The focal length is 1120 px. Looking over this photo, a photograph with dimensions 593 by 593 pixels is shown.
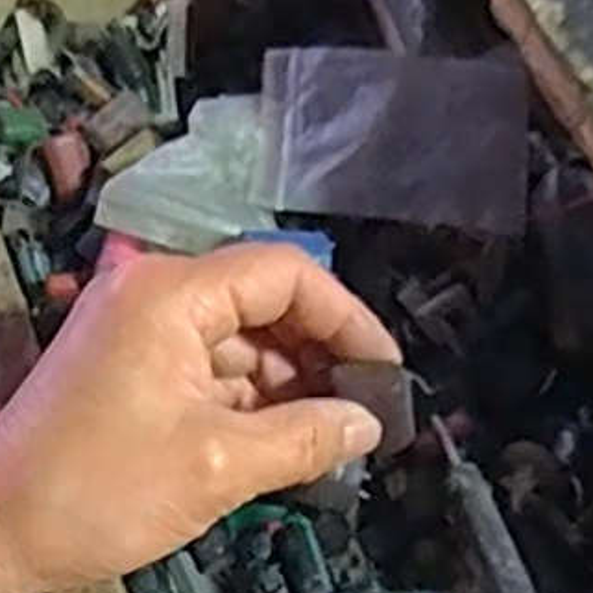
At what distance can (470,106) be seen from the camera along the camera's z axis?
432mm

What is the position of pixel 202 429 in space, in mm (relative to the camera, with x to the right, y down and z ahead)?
(-24, 34, 284)

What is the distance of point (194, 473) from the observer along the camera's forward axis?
280mm

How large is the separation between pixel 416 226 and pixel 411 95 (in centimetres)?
5.1

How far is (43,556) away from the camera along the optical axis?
0.277 m

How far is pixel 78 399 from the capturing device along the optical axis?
0.925 ft

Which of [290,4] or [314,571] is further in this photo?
[290,4]

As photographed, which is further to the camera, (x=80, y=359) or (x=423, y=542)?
(x=423, y=542)

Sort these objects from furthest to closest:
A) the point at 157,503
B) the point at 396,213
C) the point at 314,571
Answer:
the point at 396,213, the point at 314,571, the point at 157,503

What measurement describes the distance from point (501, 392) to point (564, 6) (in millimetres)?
148

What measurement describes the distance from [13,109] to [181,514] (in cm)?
24.6

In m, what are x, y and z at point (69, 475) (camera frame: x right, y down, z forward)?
(-0.056, 0.045, 0.275)

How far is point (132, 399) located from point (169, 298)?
0.097ft

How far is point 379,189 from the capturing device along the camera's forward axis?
42.1 centimetres

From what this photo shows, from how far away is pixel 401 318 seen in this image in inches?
16.84

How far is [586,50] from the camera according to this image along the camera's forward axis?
0.327 meters

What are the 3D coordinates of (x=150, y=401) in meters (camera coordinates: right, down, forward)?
(-0.037, 0.027, 0.283)

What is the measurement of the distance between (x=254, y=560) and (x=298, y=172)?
0.143 meters

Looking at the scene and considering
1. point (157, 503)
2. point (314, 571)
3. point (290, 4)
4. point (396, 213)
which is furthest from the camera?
point (290, 4)

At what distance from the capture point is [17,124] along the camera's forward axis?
0.462 meters

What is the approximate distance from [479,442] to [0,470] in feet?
0.620

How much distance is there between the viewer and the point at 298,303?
0.317 metres

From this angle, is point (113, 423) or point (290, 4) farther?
point (290, 4)
